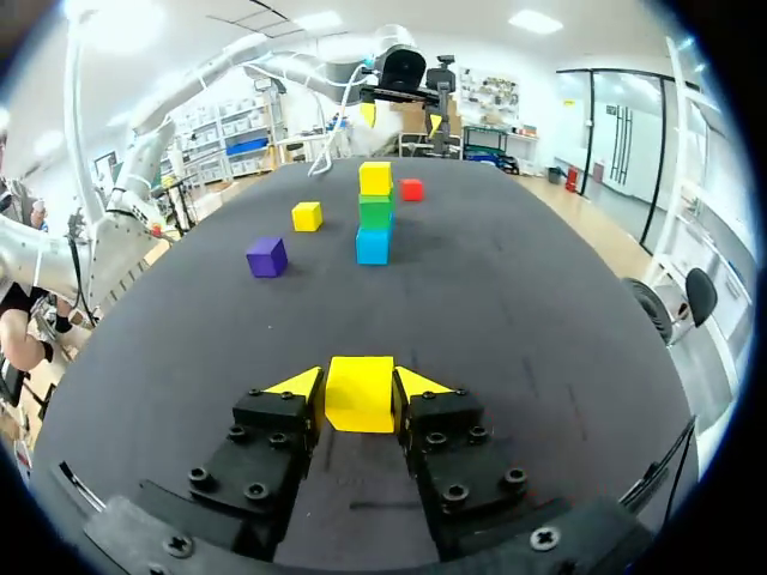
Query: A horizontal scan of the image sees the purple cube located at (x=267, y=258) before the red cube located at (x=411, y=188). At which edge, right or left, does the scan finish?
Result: right
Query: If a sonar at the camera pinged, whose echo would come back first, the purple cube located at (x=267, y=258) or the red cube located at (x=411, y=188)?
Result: the purple cube
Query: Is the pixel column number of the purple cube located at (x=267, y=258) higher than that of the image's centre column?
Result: no
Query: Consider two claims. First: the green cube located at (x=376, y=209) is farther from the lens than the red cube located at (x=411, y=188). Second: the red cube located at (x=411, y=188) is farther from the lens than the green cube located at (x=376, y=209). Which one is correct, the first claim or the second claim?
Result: the second claim
